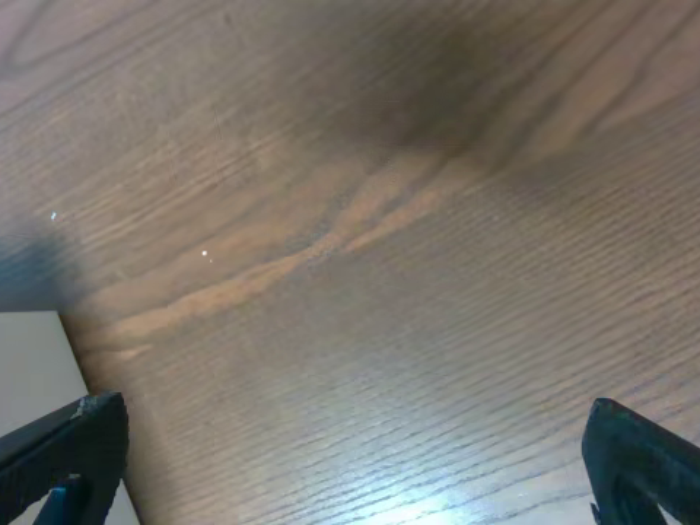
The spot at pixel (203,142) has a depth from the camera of 0.306m.
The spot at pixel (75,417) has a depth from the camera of 0.080m.
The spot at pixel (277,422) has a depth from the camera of 0.282m.
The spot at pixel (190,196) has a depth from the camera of 0.306m.
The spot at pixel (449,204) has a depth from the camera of 0.266m.
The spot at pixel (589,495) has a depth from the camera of 0.239m.
